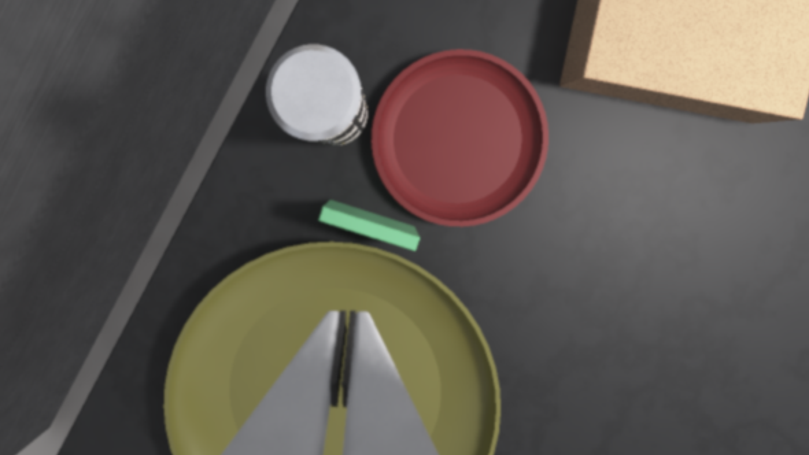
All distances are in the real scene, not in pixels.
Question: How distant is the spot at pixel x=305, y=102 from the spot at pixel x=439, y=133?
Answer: 16 centimetres

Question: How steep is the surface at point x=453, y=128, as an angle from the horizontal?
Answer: 0°

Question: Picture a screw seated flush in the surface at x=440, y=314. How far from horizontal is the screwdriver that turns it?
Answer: 64°

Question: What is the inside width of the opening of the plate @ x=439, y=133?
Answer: 13 centimetres

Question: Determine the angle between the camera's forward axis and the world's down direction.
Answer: 9°

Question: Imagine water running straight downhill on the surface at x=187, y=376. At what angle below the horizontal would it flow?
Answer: 36°

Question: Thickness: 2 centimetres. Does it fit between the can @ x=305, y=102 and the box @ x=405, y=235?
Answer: yes

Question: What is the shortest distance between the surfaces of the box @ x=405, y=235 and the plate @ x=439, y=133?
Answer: 1 centimetre

